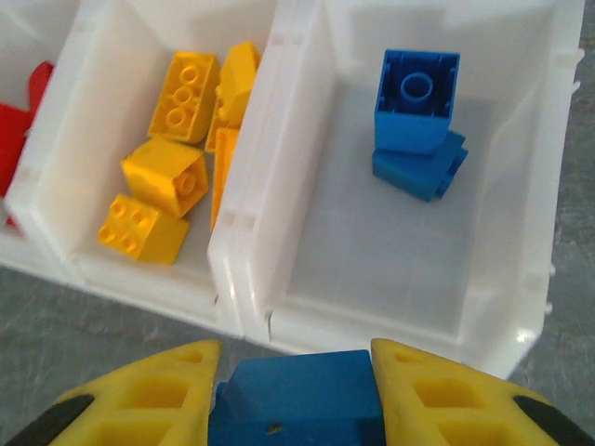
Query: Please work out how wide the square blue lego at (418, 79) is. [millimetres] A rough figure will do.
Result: 32mm
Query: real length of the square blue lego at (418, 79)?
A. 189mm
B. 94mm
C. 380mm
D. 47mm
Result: D
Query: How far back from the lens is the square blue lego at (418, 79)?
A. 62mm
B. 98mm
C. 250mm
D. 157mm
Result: D
